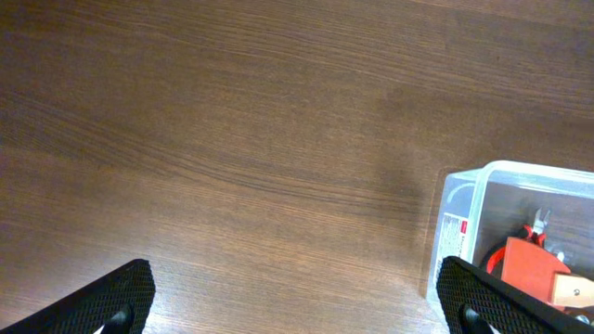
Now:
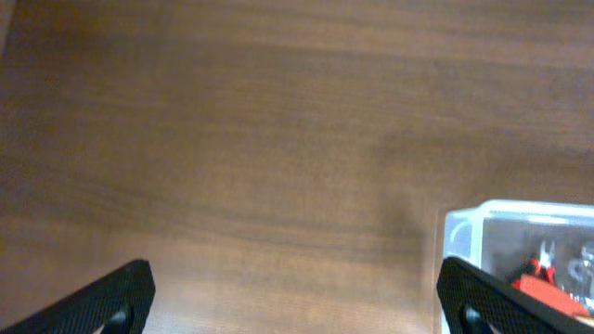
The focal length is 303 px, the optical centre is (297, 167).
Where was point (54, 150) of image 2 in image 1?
[40, 76]
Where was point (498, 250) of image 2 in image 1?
[494, 215]
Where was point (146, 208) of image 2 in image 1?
[138, 145]
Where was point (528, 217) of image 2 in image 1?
[528, 185]
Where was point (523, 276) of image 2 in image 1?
[515, 239]
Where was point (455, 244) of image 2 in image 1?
[452, 204]
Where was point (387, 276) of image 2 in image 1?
[380, 232]
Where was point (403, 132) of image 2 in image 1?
[413, 87]
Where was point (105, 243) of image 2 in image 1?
[95, 178]
